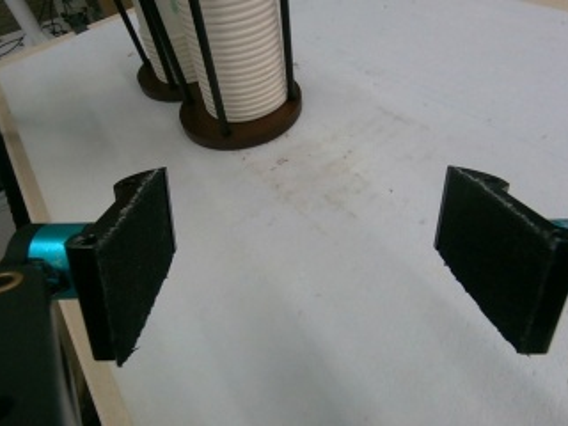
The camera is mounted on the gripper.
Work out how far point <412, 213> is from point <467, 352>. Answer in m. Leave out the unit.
0.089
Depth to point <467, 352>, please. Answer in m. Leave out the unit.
0.186
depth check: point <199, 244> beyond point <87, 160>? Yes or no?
no
